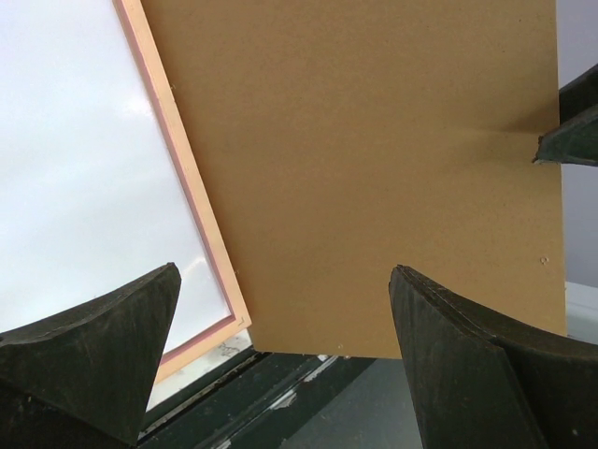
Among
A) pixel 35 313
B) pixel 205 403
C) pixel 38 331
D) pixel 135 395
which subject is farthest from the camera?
pixel 205 403

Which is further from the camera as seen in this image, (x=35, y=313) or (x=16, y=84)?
(x=35, y=313)

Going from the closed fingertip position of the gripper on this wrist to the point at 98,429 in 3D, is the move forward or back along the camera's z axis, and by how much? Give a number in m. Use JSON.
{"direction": "back", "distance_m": 0.060}

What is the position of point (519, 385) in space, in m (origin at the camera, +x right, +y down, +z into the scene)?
(0.038, 0.027, 0.063)

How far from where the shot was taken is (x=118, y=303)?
0.10m

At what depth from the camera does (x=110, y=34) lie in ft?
1.01

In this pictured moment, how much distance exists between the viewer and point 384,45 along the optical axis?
248mm

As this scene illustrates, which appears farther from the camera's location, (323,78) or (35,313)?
(35,313)

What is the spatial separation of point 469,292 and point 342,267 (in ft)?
0.35

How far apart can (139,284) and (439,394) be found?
95 mm

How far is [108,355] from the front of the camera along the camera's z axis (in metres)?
0.09

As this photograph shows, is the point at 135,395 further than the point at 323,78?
No

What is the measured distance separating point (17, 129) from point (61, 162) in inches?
1.41

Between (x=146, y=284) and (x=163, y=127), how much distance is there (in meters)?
0.26

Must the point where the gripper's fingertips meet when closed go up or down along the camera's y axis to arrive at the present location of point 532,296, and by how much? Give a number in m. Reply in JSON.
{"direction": "down", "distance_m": 0.032}

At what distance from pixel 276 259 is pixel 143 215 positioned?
13.2cm

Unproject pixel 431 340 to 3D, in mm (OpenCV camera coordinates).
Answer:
(37, 32, 104)

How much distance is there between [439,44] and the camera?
0.23m

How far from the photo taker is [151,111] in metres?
0.34

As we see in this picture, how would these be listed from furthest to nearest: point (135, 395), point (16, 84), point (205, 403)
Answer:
point (205, 403), point (16, 84), point (135, 395)

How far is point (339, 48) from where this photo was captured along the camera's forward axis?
262 millimetres

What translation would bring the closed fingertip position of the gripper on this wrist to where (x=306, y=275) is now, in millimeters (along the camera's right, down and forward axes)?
(11, 26, 207)

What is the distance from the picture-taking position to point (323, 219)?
324 millimetres

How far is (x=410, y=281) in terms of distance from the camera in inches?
4.83

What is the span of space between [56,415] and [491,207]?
10.55 inches

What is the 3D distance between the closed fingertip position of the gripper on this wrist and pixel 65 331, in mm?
83

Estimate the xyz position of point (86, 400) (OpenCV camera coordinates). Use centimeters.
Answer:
(-4.9, 3.9, 8.3)
